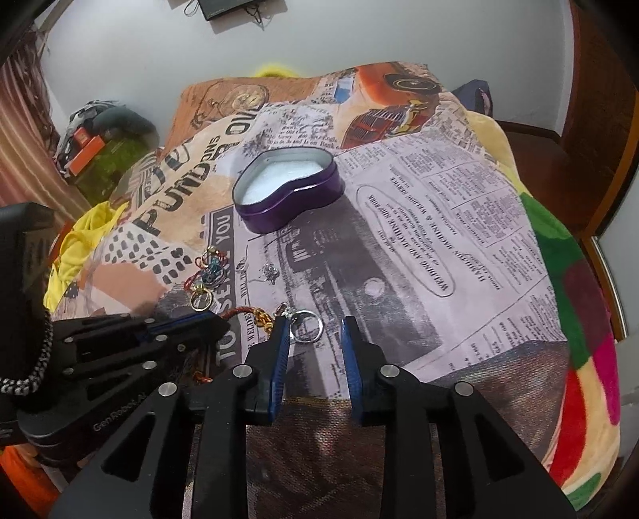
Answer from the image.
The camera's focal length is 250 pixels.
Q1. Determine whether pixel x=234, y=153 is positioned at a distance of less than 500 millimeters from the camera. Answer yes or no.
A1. yes

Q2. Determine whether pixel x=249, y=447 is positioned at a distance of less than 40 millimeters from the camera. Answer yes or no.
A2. no

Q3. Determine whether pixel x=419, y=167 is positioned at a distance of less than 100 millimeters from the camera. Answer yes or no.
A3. no

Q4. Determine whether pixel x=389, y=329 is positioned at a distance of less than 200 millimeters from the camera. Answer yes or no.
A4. yes

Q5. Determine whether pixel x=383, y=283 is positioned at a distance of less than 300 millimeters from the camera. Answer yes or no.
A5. yes

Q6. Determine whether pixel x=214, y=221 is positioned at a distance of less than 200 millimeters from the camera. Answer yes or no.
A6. no

